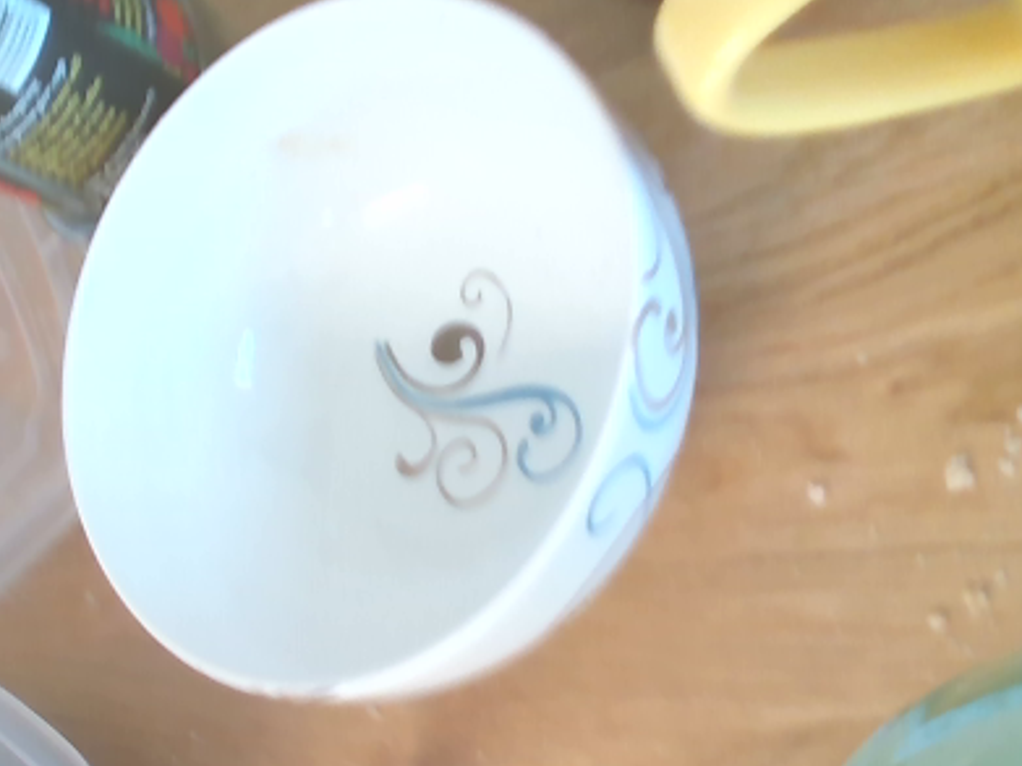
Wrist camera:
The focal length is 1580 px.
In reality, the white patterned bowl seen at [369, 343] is 5.4 inches wide.
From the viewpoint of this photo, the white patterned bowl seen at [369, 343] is 14.4 inches away.
